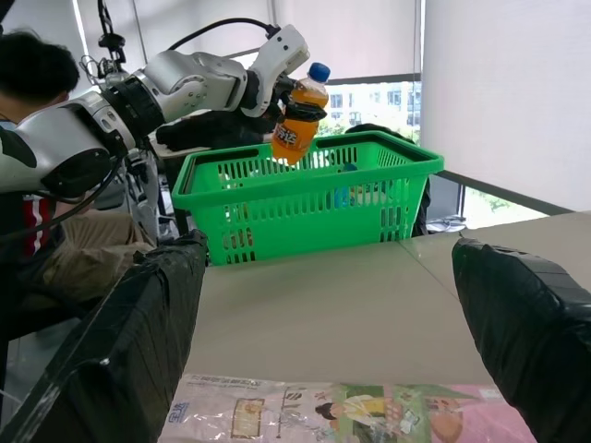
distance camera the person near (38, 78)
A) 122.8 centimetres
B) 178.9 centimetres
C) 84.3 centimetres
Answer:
C) 84.3 centimetres
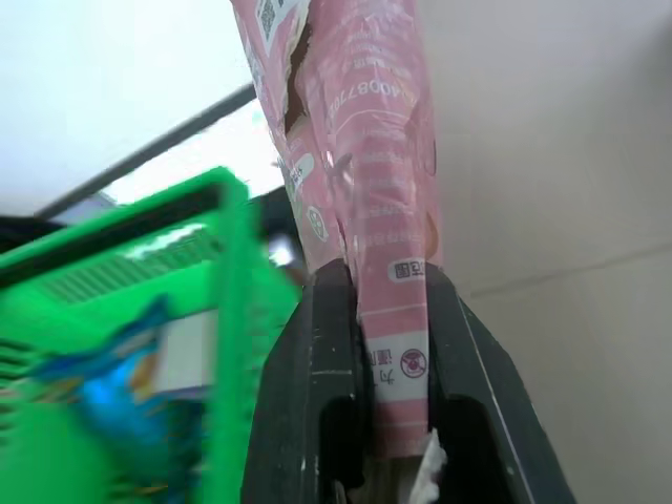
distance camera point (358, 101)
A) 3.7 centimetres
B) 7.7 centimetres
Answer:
B) 7.7 centimetres
